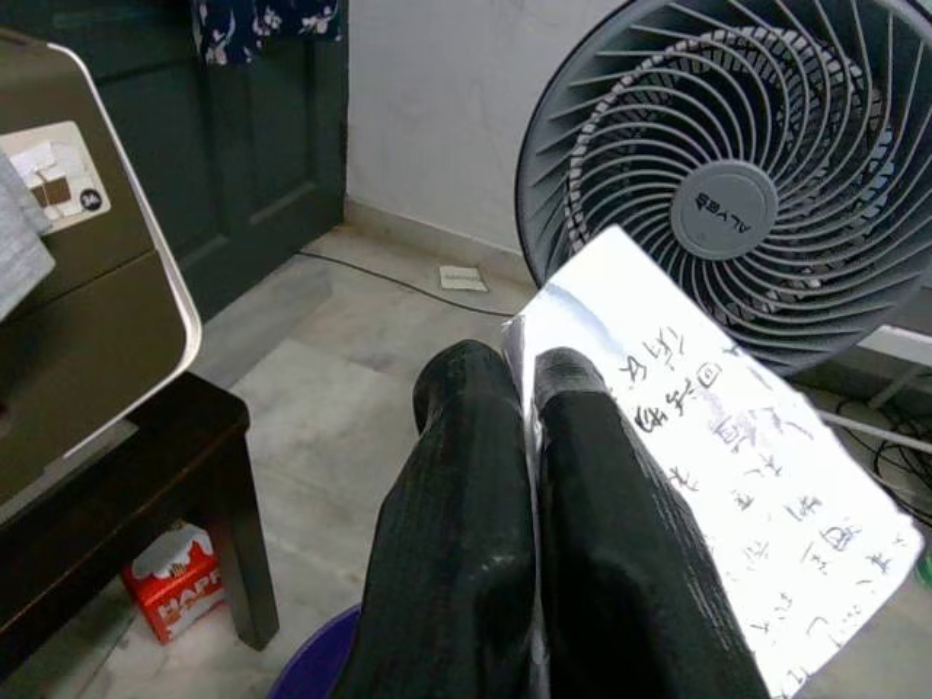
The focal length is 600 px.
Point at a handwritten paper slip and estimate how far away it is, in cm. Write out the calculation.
Pixel: (714, 495)
Endpoints: (551, 281), (860, 626)
Span in the image = sqrt((860 - 551)^2 + (626 - 281)^2) = 463 px
Real span: about 7.8 cm
Depth = focal length * real span / span in the image = 600 * 7.8 / 463 = 10.1 cm
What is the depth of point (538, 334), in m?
0.11
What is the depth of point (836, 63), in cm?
32.5
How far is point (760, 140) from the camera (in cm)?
35.0
